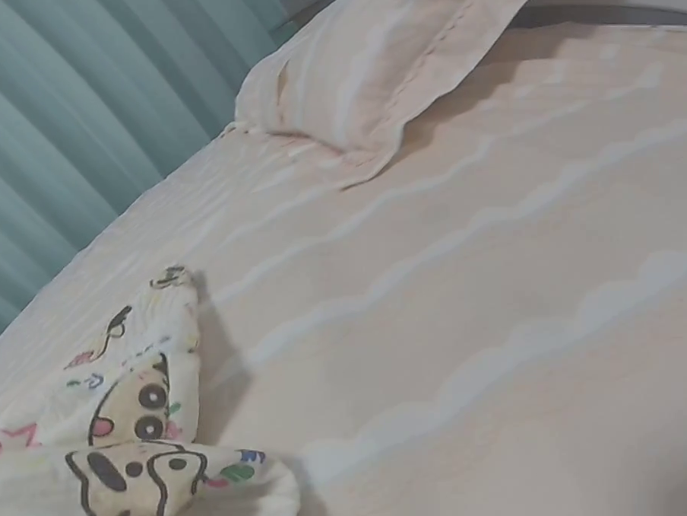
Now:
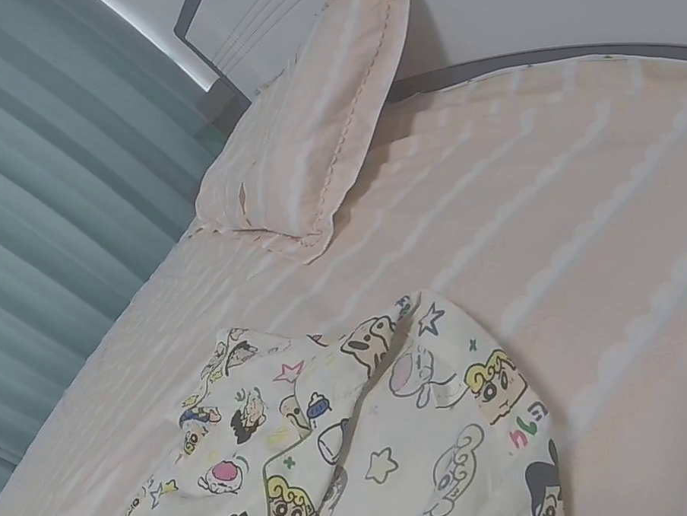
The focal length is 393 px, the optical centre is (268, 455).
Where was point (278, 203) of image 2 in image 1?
[324, 92]
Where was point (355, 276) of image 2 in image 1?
[414, 228]
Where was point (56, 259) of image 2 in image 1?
[75, 136]
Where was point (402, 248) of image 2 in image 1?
[523, 203]
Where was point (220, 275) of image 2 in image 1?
[225, 185]
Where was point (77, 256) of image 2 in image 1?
[100, 137]
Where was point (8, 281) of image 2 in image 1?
[17, 151]
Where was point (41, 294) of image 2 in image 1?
[50, 172]
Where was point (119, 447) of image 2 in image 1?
[29, 390]
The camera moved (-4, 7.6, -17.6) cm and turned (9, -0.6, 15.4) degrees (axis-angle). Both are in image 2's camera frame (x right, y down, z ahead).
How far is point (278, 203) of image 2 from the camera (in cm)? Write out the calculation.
Same point in image 1: (324, 92)
Lens distortion: too large to triangulate
Depth by eye: about 46.9 cm
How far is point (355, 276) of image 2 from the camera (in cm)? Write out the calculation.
Same point in image 1: (414, 228)
Lens distortion: too large to triangulate
Depth by eye: about 36.3 cm
